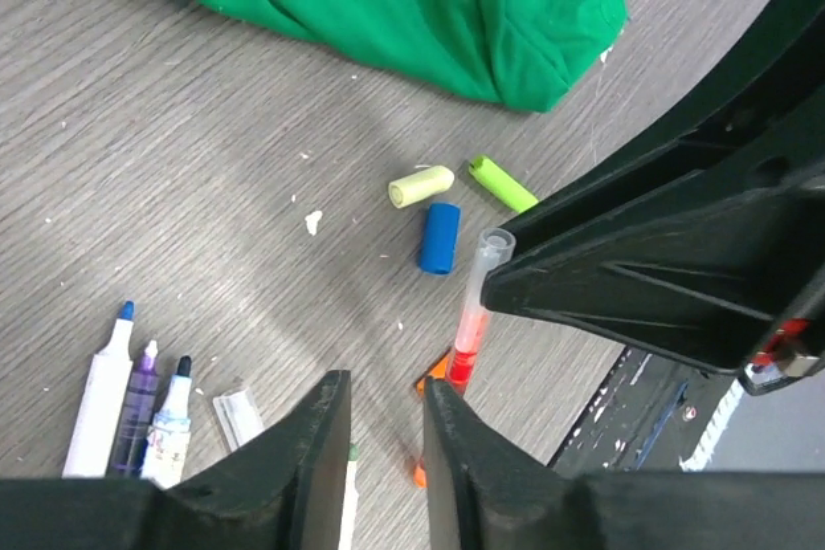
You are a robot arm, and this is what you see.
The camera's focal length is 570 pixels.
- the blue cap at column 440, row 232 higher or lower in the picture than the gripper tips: Higher
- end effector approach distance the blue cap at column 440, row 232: 118 millimetres
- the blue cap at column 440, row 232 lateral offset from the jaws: Right by 25 millimetres
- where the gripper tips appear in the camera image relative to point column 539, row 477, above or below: Above
